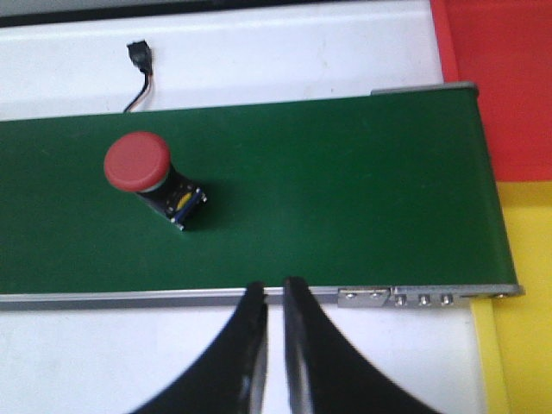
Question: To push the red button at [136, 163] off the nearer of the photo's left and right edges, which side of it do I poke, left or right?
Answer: Right.

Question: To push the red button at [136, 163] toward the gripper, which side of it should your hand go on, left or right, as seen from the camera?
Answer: Left.

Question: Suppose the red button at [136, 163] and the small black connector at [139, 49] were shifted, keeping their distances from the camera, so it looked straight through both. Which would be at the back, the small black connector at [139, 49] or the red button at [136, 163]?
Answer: The small black connector.

